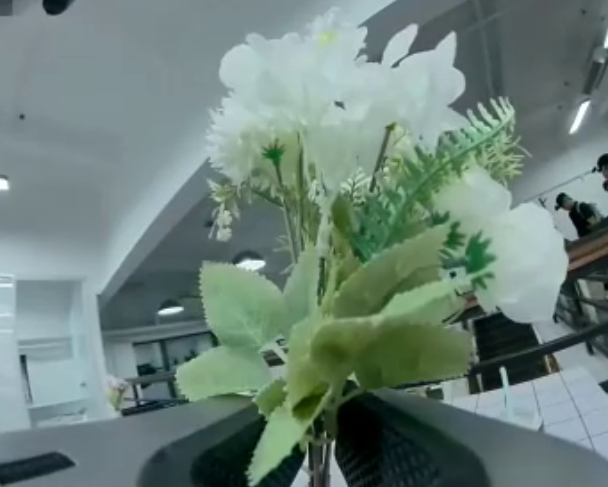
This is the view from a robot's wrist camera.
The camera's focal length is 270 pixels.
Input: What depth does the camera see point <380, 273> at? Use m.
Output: 0.09 metres
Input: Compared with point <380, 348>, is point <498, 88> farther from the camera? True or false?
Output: true
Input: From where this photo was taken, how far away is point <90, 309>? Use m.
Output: 2.84 metres
